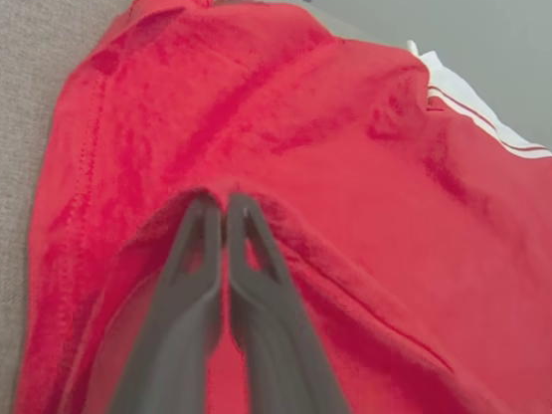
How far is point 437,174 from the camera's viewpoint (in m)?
0.29

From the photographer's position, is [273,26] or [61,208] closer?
[61,208]

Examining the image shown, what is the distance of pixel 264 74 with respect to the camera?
21.9 centimetres

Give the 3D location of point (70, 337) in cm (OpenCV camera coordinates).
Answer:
(-5.6, 3.6, 12.9)

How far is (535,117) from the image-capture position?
1084mm

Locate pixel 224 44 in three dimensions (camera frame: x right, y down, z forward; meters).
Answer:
(-0.022, -0.069, 0.202)

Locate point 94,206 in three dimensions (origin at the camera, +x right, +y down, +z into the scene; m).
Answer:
(-0.057, 0.000, 0.149)

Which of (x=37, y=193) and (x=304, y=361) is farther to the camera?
(x=37, y=193)

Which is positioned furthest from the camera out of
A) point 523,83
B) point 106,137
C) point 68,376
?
point 523,83

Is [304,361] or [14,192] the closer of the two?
[304,361]

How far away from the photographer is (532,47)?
0.90 m

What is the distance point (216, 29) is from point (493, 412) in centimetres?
19.2

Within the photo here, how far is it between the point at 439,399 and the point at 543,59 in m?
0.92

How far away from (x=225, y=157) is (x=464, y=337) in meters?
0.14

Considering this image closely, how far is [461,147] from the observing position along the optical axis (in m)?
0.30

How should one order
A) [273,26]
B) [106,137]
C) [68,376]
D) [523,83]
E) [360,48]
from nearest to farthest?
[68,376]
[106,137]
[273,26]
[360,48]
[523,83]

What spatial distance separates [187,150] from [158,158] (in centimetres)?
1.4

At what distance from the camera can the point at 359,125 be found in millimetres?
266

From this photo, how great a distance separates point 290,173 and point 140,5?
0.311ft

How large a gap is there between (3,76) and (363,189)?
16.8 centimetres

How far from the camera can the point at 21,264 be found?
0.432 feet

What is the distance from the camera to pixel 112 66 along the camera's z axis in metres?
0.17

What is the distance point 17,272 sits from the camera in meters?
0.13
